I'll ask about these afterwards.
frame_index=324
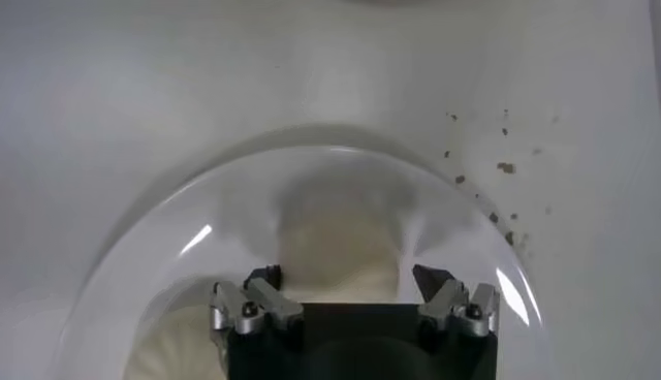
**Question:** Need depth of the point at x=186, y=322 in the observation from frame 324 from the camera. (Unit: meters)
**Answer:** 0.200 meters

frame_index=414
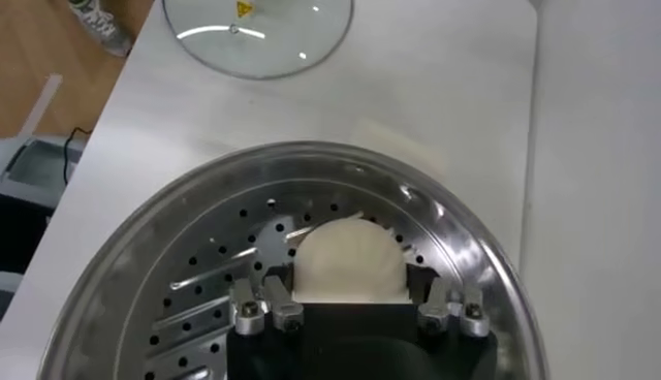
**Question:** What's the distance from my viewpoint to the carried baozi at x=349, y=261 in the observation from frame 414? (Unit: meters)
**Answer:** 0.225 meters

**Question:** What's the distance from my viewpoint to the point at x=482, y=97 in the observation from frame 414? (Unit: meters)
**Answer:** 0.520 meters

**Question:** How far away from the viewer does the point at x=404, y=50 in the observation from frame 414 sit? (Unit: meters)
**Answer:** 0.527 meters

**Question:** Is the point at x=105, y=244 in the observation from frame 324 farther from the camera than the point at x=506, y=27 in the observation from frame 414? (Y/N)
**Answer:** N

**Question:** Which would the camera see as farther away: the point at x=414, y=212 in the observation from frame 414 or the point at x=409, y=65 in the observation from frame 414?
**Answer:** The point at x=409, y=65 in the observation from frame 414

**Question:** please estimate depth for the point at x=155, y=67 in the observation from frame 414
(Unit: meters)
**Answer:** 0.474 meters

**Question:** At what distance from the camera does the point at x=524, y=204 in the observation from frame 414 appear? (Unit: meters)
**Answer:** 0.482 meters

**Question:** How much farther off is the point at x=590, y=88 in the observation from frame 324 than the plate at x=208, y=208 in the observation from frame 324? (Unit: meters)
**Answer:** 0.071 meters

